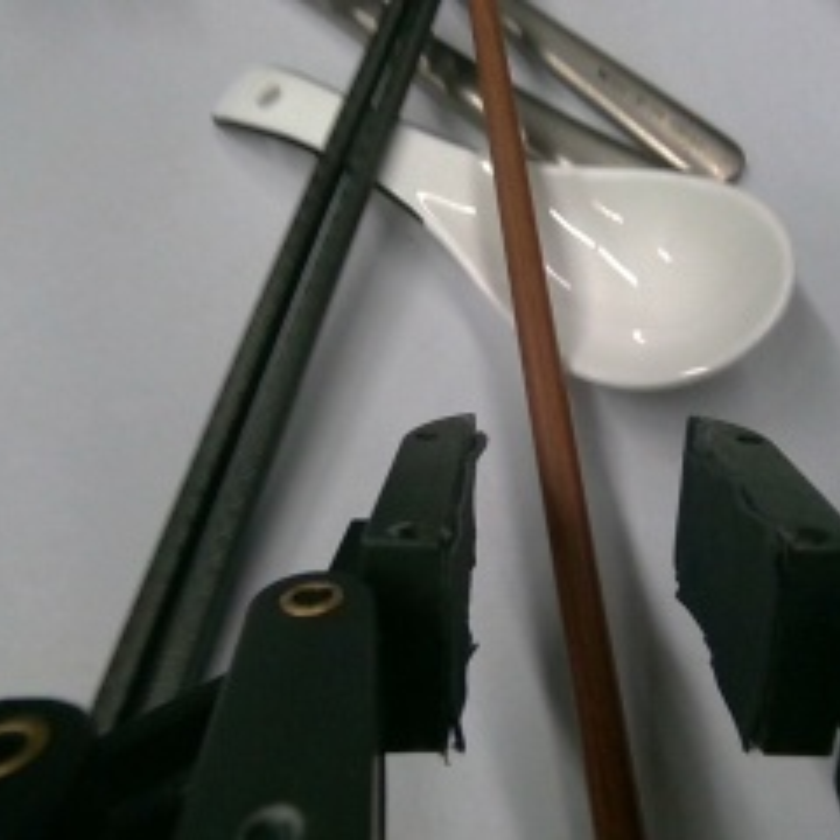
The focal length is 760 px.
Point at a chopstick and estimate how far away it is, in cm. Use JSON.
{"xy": [162, 656], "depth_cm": 12.2}
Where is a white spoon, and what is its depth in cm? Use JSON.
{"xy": [666, 246], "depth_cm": 12.8}
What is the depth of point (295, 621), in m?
0.065
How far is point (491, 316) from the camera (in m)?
0.147
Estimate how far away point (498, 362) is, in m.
0.143
